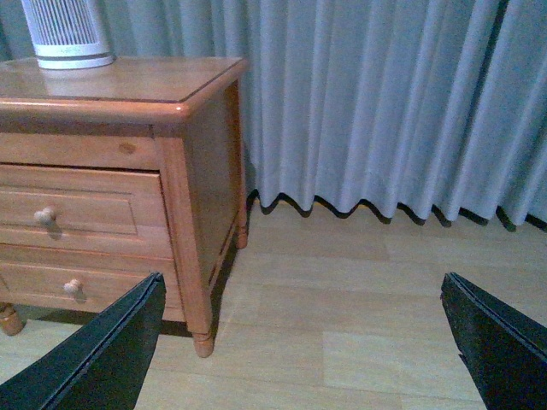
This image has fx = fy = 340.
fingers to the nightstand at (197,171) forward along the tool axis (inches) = 15
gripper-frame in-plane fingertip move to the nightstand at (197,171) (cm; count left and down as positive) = +12, +13
